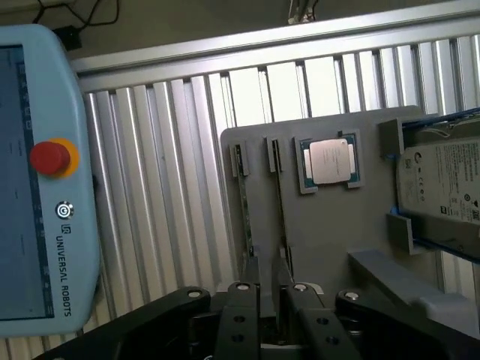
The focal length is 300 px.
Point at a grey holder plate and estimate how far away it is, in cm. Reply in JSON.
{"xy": [322, 247], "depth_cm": 30.8}
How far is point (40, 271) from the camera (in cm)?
28.5
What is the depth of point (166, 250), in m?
0.320
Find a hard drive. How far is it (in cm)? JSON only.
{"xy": [443, 184], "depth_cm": 22.9}
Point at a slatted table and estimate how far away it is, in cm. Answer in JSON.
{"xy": [172, 188], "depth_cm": 31.8}
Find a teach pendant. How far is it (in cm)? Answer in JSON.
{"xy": [38, 188], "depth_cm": 28.0}
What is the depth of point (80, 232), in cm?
27.8
